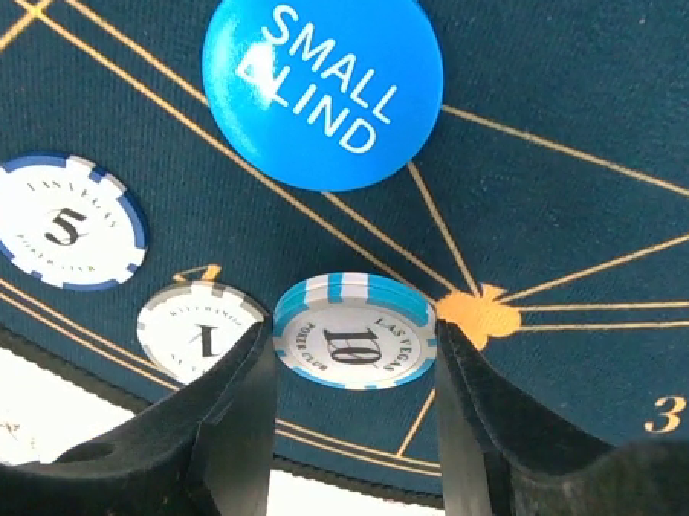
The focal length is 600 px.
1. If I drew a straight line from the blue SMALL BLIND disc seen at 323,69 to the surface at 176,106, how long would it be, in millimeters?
Around 36 millimeters
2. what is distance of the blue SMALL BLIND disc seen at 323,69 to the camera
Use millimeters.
Around 123 millimeters
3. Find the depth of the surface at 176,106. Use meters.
Around 0.136 meters
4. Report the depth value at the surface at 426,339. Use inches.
Around 5.4 inches
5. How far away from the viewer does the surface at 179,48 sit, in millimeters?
Around 129 millimeters
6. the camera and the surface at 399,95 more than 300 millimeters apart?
No
